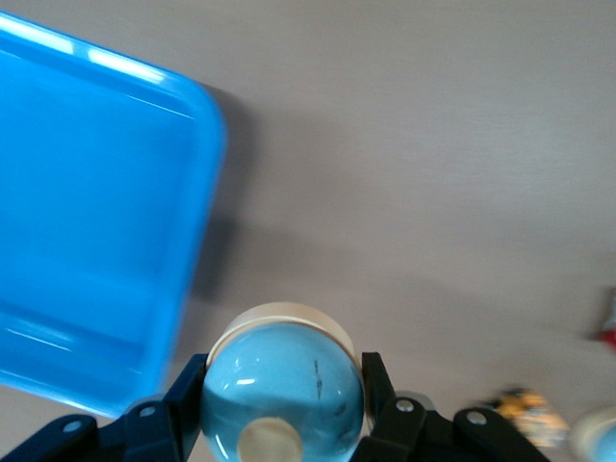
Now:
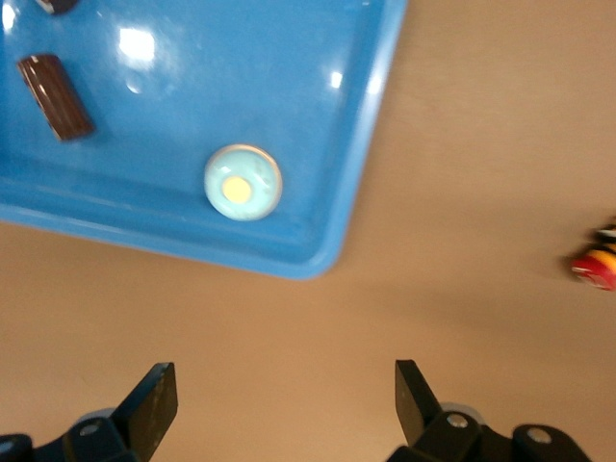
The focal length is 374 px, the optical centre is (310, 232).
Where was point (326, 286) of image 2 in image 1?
hidden
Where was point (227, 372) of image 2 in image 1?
out of view
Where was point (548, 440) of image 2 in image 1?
on the gripper
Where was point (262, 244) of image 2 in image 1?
[91, 373]
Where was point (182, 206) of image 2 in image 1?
[13, 319]
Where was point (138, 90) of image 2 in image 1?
out of view
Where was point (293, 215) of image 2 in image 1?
[130, 343]
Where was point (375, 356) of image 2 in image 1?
out of view
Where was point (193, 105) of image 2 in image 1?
[20, 220]
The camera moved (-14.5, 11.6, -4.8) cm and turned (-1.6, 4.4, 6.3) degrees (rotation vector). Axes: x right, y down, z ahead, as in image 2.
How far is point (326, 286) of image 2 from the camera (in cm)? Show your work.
In image 1: hidden, so can't triangulate
Estimated depth ≈ 36.9 cm
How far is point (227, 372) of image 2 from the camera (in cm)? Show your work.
In image 1: out of view, so can't triangulate
Estimated depth ≈ 39.3 cm
